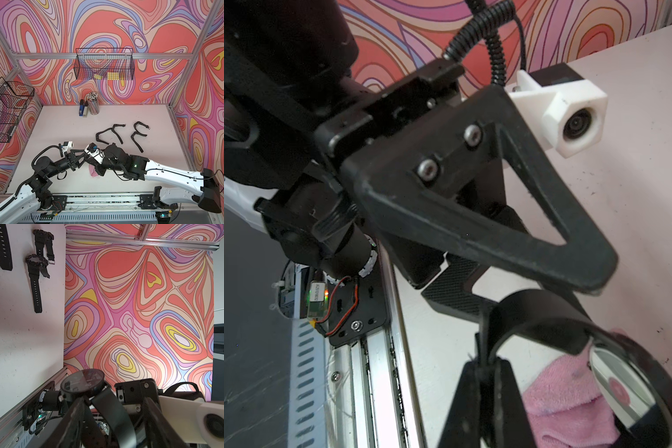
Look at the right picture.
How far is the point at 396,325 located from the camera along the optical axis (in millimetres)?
378

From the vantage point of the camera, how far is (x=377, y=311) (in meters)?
0.384

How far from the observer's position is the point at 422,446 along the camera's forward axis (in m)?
0.305

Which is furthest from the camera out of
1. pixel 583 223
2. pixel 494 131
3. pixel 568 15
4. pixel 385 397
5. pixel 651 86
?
pixel 568 15

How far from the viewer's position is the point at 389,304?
39.5 centimetres

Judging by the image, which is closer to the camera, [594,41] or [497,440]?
[497,440]

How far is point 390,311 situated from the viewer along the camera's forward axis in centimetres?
39.0

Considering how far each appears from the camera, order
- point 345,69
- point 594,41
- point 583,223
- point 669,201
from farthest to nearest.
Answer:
point 594,41 → point 669,201 → point 345,69 → point 583,223

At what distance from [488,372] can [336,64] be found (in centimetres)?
15.1

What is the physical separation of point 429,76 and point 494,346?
103 millimetres

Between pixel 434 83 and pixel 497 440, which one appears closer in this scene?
pixel 497 440

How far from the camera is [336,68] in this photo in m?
0.158

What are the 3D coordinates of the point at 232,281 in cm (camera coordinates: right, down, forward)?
(-29.5, 7.3, 47.5)

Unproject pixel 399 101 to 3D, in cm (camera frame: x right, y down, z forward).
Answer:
(-2.0, -4.9, 12.8)

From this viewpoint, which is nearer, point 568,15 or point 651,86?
point 651,86

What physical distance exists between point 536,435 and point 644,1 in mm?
789

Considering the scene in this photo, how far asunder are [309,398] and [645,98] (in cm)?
64.4

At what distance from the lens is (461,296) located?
0.503ft

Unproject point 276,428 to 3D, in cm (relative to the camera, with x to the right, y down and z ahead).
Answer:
(-17.2, 19.6, 35.0)

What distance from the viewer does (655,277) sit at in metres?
0.318

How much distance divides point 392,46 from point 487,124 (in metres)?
0.525

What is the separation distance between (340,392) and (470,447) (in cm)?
33.4

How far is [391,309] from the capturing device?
0.392 meters
